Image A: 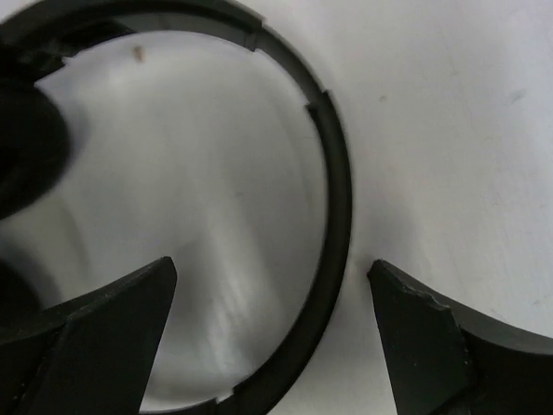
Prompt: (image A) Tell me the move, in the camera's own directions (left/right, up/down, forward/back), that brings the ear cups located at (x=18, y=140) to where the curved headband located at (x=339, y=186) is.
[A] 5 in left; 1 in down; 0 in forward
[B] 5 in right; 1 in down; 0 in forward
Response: [B]

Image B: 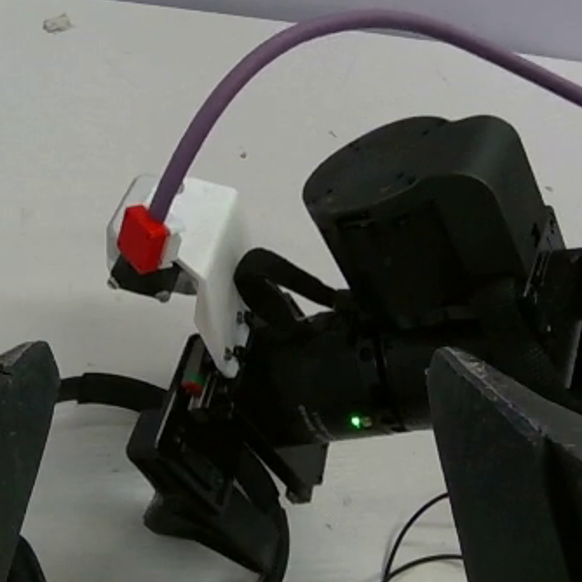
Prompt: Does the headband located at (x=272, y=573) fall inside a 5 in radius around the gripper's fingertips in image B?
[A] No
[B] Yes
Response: [A]

